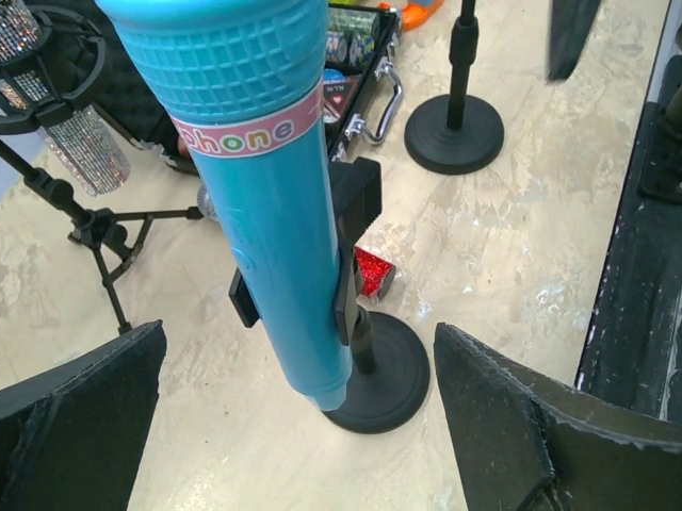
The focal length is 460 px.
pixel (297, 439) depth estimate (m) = 0.40
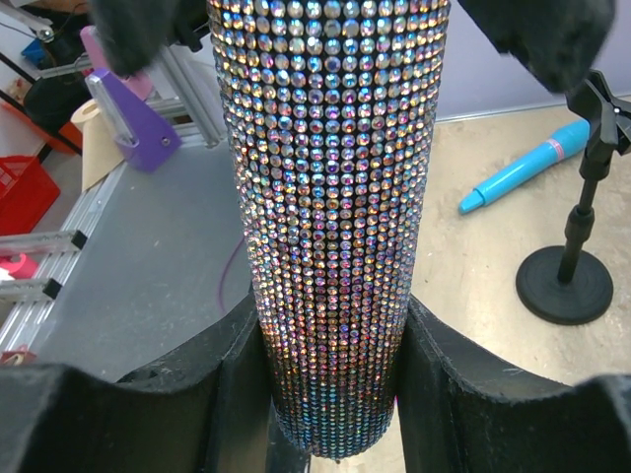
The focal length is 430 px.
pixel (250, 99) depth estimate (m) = 0.07
